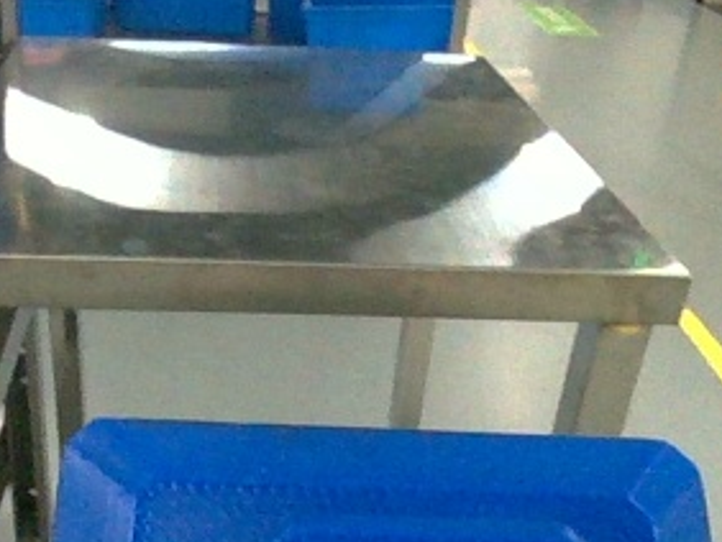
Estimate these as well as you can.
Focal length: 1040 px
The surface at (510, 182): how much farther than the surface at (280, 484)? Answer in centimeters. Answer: 81.4 cm
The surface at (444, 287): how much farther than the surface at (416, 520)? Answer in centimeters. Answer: 64.5 cm
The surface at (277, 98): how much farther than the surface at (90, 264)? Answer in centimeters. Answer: 38.9 cm
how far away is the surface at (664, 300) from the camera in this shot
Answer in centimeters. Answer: 73.2 cm
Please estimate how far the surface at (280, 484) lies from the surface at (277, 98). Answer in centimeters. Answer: 101.4 cm
